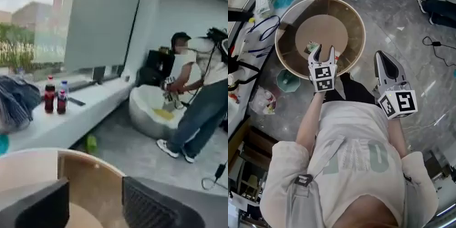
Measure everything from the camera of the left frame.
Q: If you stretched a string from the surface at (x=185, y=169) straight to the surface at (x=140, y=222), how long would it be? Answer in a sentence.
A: I'd say 1.45 m.
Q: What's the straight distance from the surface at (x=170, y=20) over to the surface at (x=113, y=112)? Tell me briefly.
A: approx 2.54 m
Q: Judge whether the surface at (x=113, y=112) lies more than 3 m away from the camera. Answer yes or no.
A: No
